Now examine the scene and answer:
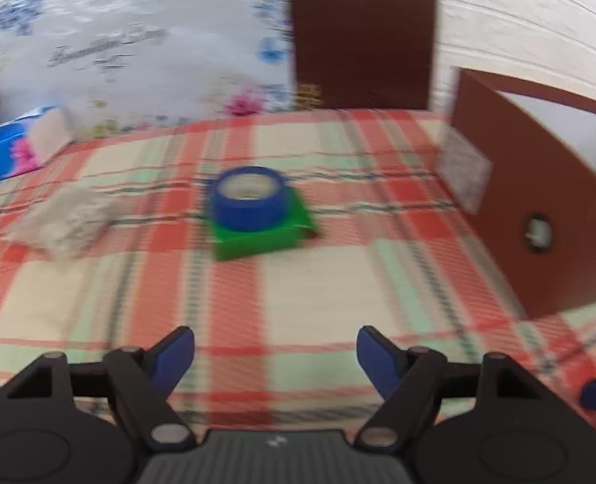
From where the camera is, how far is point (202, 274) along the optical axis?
22.1 centimetres

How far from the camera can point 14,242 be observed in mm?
223

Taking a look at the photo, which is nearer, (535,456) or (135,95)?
(535,456)

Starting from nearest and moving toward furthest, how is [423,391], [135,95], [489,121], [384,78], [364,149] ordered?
[423,391] < [489,121] < [364,149] < [135,95] < [384,78]

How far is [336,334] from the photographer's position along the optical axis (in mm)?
188

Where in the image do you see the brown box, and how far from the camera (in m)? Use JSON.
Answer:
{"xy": [568, 209], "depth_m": 0.153}

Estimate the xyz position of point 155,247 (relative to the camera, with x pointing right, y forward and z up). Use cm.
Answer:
(-10.2, 24.0, -0.3)

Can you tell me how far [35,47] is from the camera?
1.064ft

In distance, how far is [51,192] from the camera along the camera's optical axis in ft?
0.998

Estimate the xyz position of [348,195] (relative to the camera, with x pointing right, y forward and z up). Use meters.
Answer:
(0.042, 0.292, 0.039)

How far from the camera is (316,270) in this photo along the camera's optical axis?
226 millimetres

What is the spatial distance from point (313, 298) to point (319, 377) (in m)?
0.053

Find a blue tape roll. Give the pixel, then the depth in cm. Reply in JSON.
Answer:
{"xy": [248, 198], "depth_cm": 22.7}

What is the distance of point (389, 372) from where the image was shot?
0.344ft

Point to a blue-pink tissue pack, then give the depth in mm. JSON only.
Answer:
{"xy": [17, 147], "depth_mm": 323}

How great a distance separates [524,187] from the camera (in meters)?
0.192

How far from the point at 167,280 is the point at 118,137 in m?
0.288

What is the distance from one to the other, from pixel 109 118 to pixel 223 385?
416mm

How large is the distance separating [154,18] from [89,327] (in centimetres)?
37.2

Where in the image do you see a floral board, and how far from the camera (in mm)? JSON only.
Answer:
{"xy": [131, 52], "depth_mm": 368}

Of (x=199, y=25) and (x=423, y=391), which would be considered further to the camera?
(x=199, y=25)
